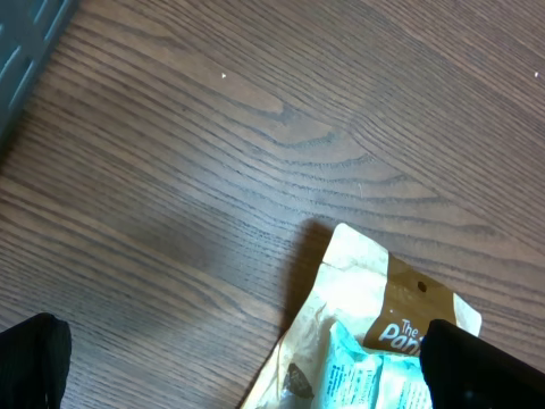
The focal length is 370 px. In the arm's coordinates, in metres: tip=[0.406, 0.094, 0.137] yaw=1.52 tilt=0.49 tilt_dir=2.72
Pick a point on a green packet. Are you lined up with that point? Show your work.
Green packet: pixel (370, 380)
Spot straight below the gripper: (197, 255)
Error right in the image ≈ 0.089 m
Error up in the image ≈ -0.060 m
Image right, in the arm's axes = (cos(yaw), sin(yaw)) = (cos(1.52), sin(1.52)) = (0.051, 0.999)
Image up, in the arm's axes = (-sin(yaw), cos(yaw)) = (-0.999, 0.051)
Move = error right · image right + error up · image up = 0.089 · (0.051, 0.999) + (-0.060) · (-0.999, 0.051) = (0.064, 0.086) m
Goal = tip + move = (0.406, 0.094) + (0.064, 0.086) = (0.470, 0.180) m
Distance to move = √(0.064² + 0.086²) = 0.107 m
Lined up (within 0.02 m)? 0.107 ≥ 0.02, so no
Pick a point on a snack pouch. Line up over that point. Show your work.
Snack pouch: pixel (370, 294)
Spot straight below the gripper: (197, 255)
Error right in the image ≈ 0.099 m
Error up in the image ≈ -0.019 m
Image right, in the arm's axes = (cos(yaw), sin(yaw)) = (cos(1.52), sin(1.52)) = (0.051, 0.999)
Image up, in the arm's axes = (-sin(yaw), cos(yaw)) = (-0.999, 0.051)
Move = error right · image right + error up · image up = 0.099 · (0.051, 0.999) + (-0.019) · (-0.999, 0.051) = (0.024, 0.098) m
Goal = tip + move = (0.406, 0.094) + (0.024, 0.098) = (0.430, 0.192) m
Distance to move = √(0.024² + 0.098²) = 0.101 m
Lined up already (within 0.02 m)? 0.101 ≥ 0.02, so no
